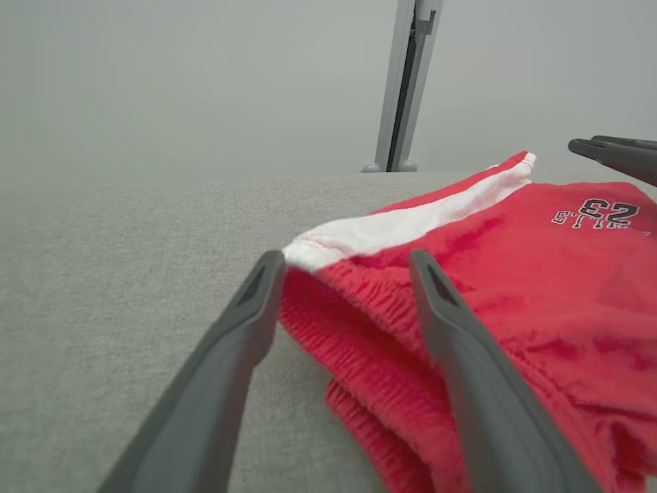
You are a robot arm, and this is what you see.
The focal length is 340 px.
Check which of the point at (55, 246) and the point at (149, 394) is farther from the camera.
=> point at (55, 246)
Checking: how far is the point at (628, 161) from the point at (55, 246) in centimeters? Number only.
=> 40.1
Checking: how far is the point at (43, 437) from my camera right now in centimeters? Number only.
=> 12.4
